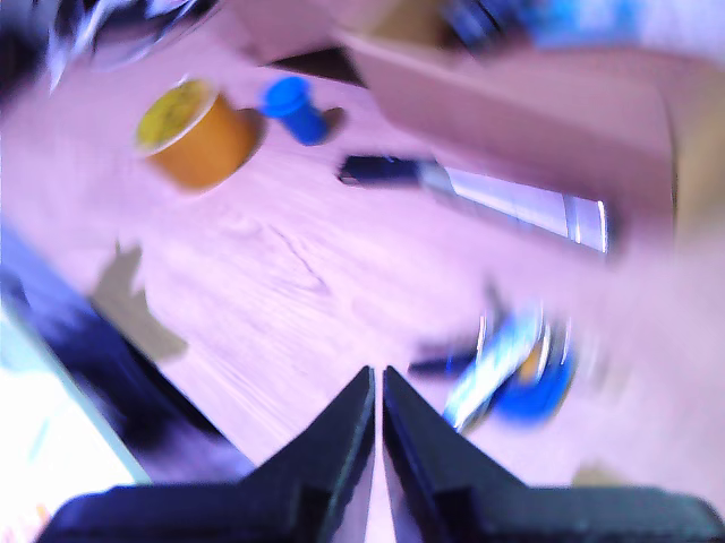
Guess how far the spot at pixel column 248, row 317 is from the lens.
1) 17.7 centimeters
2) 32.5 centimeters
2
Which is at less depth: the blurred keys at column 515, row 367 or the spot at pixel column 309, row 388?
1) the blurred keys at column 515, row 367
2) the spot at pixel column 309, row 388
1
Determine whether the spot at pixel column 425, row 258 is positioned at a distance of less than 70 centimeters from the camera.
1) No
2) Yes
2
